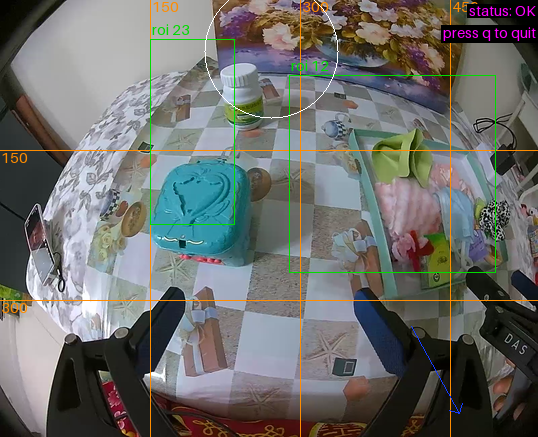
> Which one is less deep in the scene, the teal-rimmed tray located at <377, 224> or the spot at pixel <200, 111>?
The teal-rimmed tray located at <377, 224>
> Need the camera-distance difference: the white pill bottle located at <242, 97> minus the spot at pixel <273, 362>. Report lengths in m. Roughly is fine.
0.06 m
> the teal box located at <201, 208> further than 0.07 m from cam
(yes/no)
Yes
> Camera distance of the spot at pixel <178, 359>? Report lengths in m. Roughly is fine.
0.18 m
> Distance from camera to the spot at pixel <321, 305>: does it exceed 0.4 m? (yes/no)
No
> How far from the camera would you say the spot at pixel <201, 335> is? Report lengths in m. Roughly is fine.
0.19 m
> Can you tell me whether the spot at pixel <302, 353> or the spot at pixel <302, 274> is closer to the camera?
The spot at pixel <302, 353>
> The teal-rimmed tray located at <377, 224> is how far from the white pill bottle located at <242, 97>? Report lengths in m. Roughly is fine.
0.24 m
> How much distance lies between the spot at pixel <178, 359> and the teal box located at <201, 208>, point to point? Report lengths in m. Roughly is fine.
0.17 m
